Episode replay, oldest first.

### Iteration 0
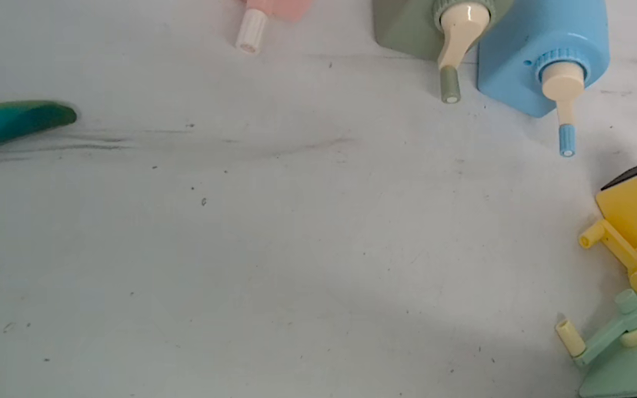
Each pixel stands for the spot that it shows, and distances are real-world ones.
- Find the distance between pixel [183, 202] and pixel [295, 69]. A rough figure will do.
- Around 9cm.
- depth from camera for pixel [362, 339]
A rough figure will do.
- The depth is 26cm.
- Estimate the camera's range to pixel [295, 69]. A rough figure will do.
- It's roughly 29cm from the lens.

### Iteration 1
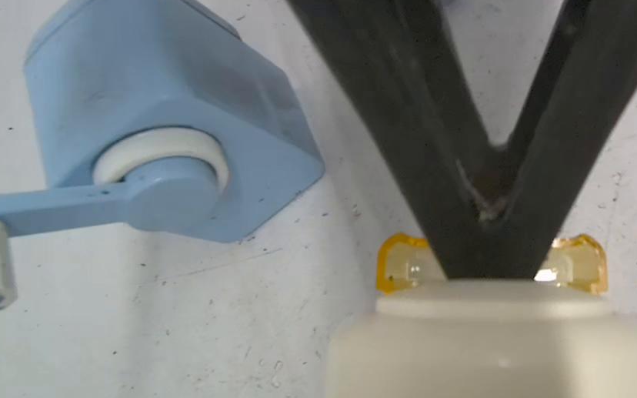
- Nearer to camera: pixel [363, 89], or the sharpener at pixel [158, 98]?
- Pixel [363, 89] is nearer.

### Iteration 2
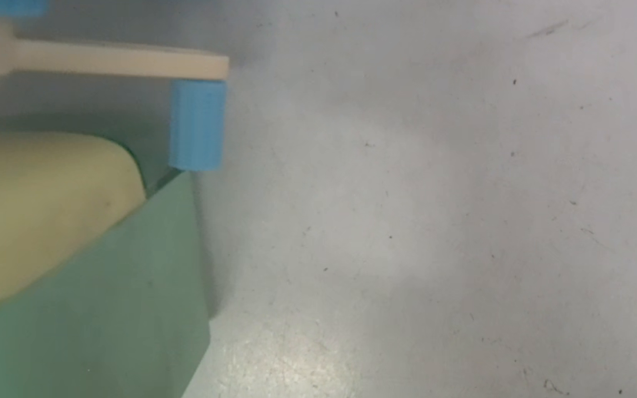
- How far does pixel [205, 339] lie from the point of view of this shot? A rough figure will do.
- I'd estimate 16cm.
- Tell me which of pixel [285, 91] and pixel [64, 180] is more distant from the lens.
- Pixel [285, 91] is further away.
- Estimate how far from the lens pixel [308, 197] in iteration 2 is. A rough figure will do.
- The depth is 16cm.
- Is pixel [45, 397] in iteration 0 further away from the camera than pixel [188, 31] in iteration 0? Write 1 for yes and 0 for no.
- 0
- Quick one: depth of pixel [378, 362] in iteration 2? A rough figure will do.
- Its depth is about 17cm.
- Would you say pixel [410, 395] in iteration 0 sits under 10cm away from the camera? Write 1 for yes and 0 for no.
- 0
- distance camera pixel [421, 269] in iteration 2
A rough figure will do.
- Pixel [421, 269] in iteration 2 sits about 16cm away.
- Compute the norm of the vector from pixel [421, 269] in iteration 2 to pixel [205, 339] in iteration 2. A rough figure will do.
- 6cm
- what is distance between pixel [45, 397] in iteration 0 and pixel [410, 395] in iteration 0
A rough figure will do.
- Around 14cm, point to point.
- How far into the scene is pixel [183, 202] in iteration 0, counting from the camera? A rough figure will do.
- Somewhere near 25cm.
